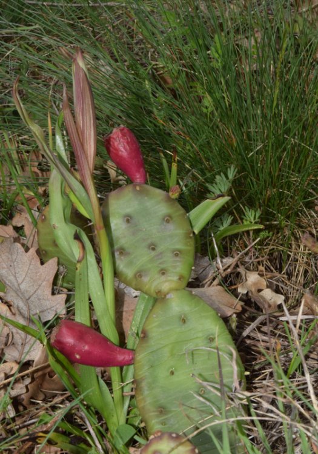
Prompt: Could you estimate how far the dry stick at (x=231, y=263) is from the camera (centimetres)? Reply in plain English.
Response: The distance from the camera to the dry stick at (x=231, y=263) is 49.6 cm.

